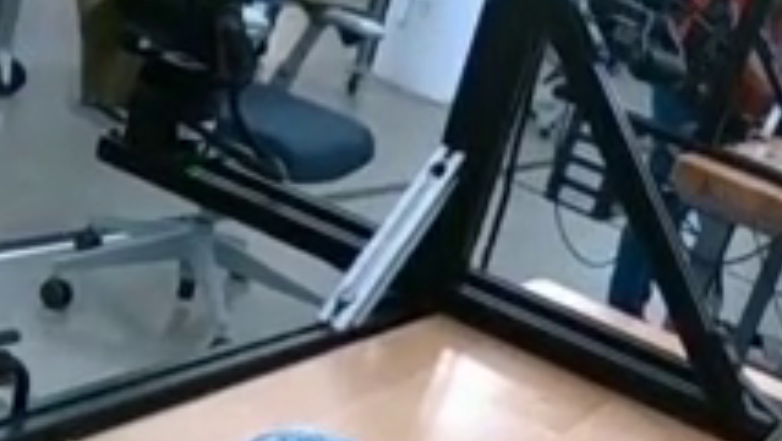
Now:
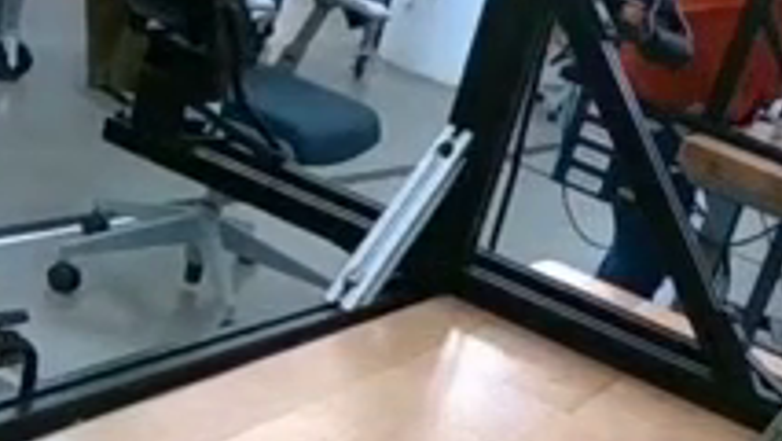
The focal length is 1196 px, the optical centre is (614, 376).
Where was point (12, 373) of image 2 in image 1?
[5, 392]
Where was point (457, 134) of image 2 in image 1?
[449, 155]
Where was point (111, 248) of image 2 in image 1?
[104, 263]
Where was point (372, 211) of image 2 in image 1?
[365, 229]
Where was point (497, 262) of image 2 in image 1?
[488, 281]
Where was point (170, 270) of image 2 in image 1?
[163, 286]
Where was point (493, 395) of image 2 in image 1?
[485, 415]
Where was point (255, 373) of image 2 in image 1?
[248, 392]
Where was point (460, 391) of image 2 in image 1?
[452, 412]
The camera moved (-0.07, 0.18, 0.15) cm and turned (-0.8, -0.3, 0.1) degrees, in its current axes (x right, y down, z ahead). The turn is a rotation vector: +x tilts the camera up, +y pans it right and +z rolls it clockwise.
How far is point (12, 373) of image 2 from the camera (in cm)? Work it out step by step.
Same point in image 1: (5, 392)
Lens distortion: small
Corrected for the turn = (5, 392) rotated by (0.8, 0.3, -0.1) degrees = (13, 376)
Shift in y = 376 - 373 = 3 px, too small to triangulate
Depth: about 49.0 cm
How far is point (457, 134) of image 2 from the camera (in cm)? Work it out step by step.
Same point in image 1: (449, 155)
Lens distortion: small
Corrected for the turn = (449, 155) rotated by (0.8, 0.3, -0.1) degrees = (455, 138)
Shift in y = 138 - 134 = 4 px, too small to triangulate
Depth: about 79.2 cm
